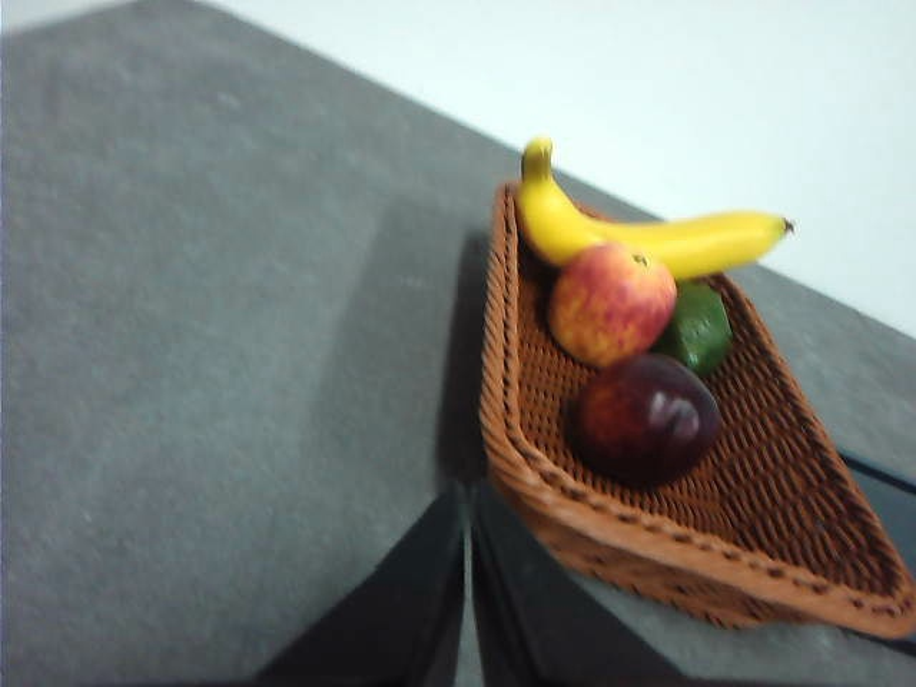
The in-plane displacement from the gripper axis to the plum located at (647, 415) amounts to 0.077 meters to the right and 0.057 meters down.
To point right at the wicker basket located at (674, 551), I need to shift 0.070 meters to the right and 0.074 meters down.
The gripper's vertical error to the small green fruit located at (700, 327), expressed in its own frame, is 0.056 meters down.
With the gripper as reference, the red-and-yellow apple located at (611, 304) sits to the right.
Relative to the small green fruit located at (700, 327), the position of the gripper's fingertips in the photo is lower.
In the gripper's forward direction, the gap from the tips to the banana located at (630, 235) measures 0.313 meters.
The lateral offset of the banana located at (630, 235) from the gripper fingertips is 0.103 meters to the right.
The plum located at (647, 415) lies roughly 0.178 meters from the fingertips.
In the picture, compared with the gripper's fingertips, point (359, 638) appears lower.
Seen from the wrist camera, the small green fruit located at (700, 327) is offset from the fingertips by 0.138 meters to the right.
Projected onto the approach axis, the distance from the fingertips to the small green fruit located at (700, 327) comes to 0.266 meters.
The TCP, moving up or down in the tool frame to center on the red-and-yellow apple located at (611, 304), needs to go 0.033 meters down.
